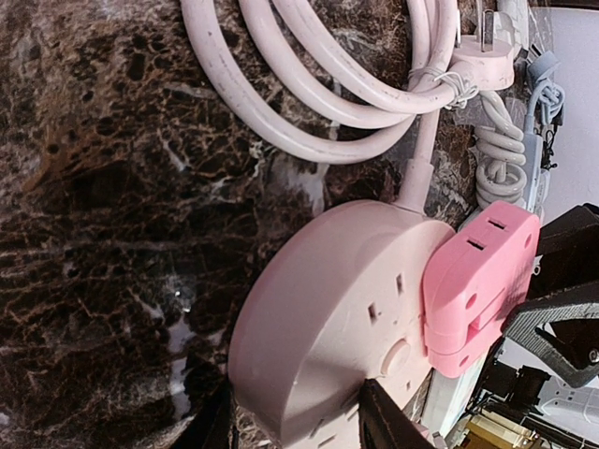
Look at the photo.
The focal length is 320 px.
farther object (the point at [491, 306] | the point at [226, 67]):
the point at [491, 306]
farther object (the point at [101, 436] | the point at [466, 335]):
the point at [466, 335]
spatial distance the point at [357, 392] to the point at [466, 335]:
4.5 cm
range to the point at [310, 273]:
8.2 cm
the point at [357, 392] observed depth:
9.1 cm
the point at [310, 273] → the point at [226, 67] length:
5.4 cm
